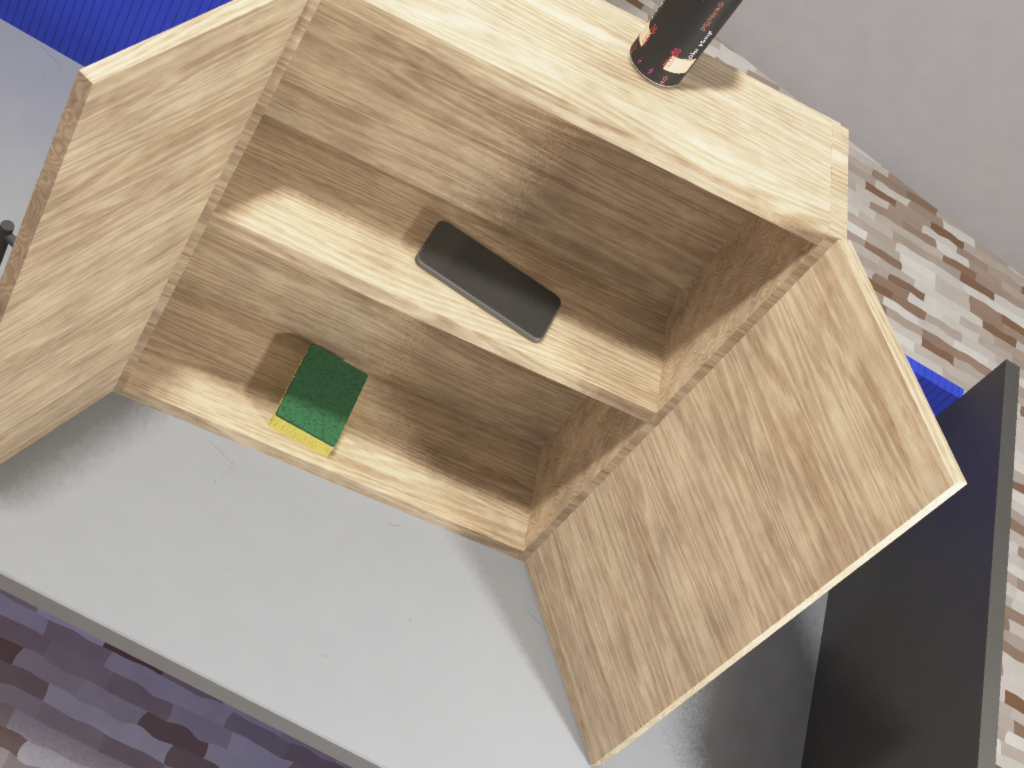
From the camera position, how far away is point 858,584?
6.440 ft

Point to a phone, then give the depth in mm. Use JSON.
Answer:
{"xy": [488, 281], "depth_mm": 1594}

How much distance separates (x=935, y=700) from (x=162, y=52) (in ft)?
3.335

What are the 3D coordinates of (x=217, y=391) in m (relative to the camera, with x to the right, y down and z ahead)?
(-0.318, 0.008, 1.752)

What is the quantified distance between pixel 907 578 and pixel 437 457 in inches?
21.86

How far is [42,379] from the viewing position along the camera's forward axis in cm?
150.4

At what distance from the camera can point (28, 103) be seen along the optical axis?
1878 mm

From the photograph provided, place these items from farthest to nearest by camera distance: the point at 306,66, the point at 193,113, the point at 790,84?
the point at 790,84 > the point at 306,66 > the point at 193,113

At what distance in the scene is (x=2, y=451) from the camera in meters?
1.576

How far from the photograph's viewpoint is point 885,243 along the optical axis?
4072 millimetres

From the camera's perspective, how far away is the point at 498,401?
1.866m

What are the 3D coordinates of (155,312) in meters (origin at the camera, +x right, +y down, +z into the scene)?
(-0.354, -0.071, 1.607)

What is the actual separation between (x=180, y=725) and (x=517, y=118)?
1.336 metres

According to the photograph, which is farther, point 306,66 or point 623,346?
point 623,346

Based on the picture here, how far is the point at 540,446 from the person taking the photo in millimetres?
1917

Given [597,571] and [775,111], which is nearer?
[775,111]

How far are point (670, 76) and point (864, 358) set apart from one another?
293mm

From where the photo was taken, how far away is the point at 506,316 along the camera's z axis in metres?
1.578
